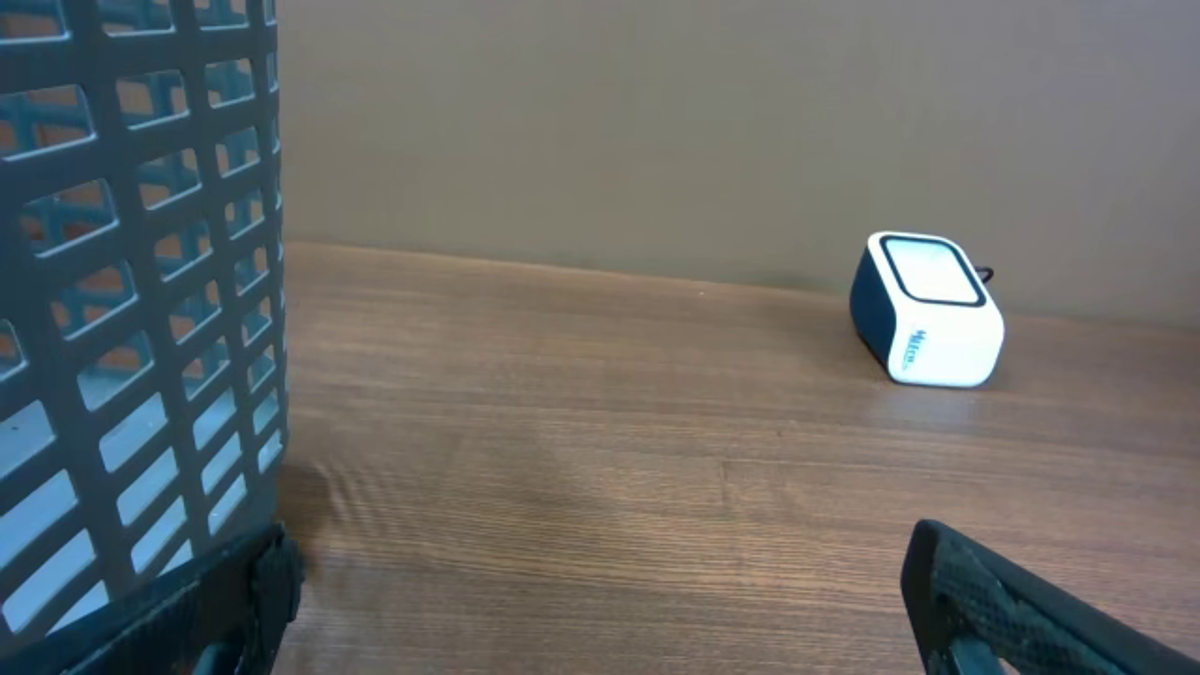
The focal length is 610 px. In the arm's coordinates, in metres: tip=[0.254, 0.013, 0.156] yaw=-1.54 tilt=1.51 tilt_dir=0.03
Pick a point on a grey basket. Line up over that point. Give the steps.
Grey basket: pixel (143, 347)
Spot straight below the gripper: below the image
Offset right in the image ≈ -0.136 m
Offset up in the image ≈ 0.090 m
Image right, in the arm's axes = (cos(yaw), sin(yaw)) = (cos(-1.54), sin(-1.54)) = (0.031, -1.000)
Image up, in the arm's axes = (-sin(yaw), cos(yaw)) = (1.000, 0.031)
Move = offset right × image right + offset up × image up = -0.136 × (0.031, -1.000) + 0.090 × (1.000, 0.031) = (0.086, 0.139) m
New position = tip + move = (0.254, 0.013) + (0.086, 0.139) = (0.340, 0.152) m
Distance to move = √(0.086² + 0.139²) = 0.163 m
Already lined up (within 0.02 m)? 0.163 ≥ 0.02, so no
